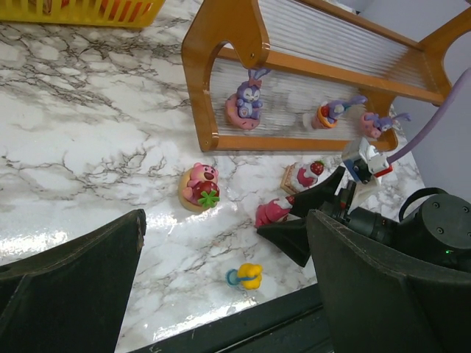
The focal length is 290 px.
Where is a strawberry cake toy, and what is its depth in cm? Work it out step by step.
Pixel: (199, 190)
Edges: (198, 162), (198, 212)
Span in pixels = 212 - 162 = 50 px
Physical span ~ 6.5 cm
Distance = focal length * physical span / span in pixels = 290 * 6.5 / 50 = 37.7 cm
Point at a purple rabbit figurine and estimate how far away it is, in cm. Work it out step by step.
Pixel: (247, 103)
Edges: (238, 89), (260, 94)
Span in pixels = sqrt((260 - 238)**2 + (94 - 89)**2) = 23 px
Physical span ~ 3.5 cm
Distance = focal length * physical span / span in pixels = 290 * 3.5 / 23 = 44.1 cm
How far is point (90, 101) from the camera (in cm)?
36.1
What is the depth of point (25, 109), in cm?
31.9
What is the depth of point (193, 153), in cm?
41.5
